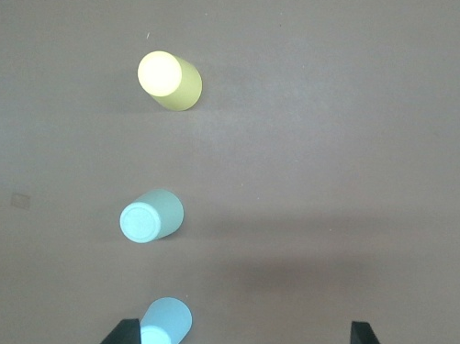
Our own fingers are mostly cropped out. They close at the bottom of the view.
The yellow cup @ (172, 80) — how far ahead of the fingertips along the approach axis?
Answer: 12.1 in
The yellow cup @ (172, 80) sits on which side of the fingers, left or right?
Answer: left
